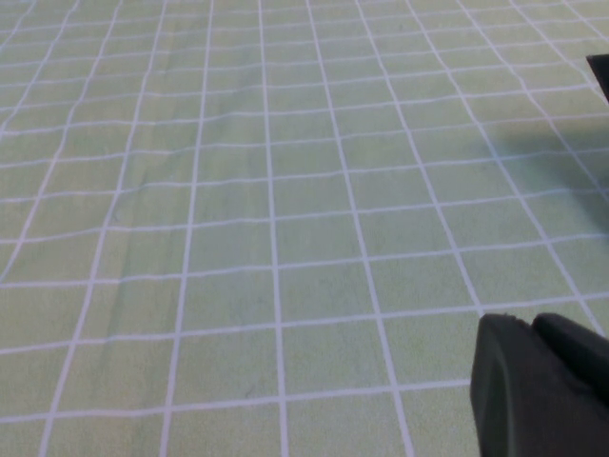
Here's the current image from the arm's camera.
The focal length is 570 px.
How far into the scene is the surface at (278, 215), counting from the camera? 0.333 meters
am i right that the surface at (241, 119) is further from camera than the surface at (217, 190)
(yes/no) yes
depth of the surface at (367, 307) 0.279 meters
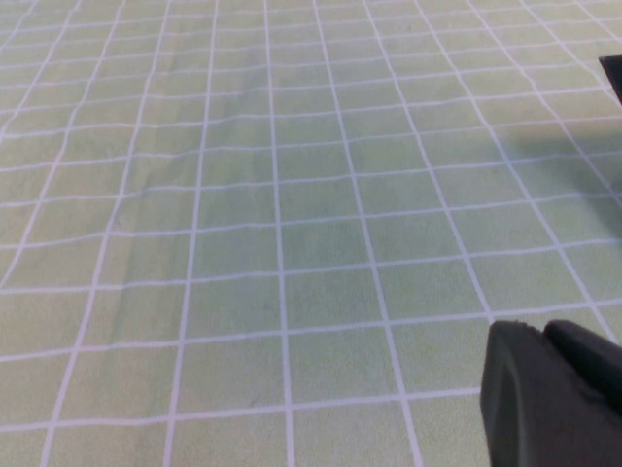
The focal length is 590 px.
How far into the scene is the surface at (504, 360), counting from the camera? 0.099 meters
am i right that the surface at (45, 208) is further from camera than the surface at (73, 437)
(yes/no) yes
depth of the surface at (589, 123) 0.384 meters
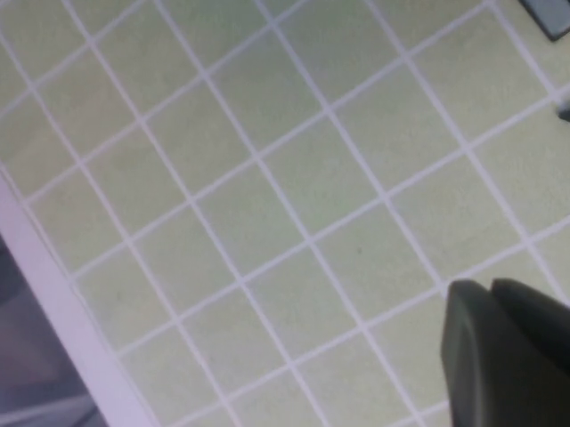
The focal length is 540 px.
How far into the scene is the surface at (388, 329), counting from the camera? 0.264 meters
am i right that the surface at (499, 91) is further from camera than the surface at (91, 123)
(yes/no) no
depth of the surface at (245, 76) 0.276 meters
